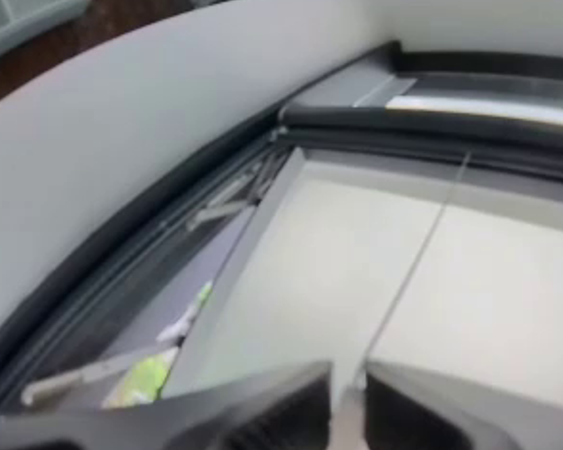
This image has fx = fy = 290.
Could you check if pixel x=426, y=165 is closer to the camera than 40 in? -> Yes
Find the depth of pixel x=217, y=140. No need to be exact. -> About 59 cm
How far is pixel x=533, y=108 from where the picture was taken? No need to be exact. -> About 64 cm
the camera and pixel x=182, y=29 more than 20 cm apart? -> Yes
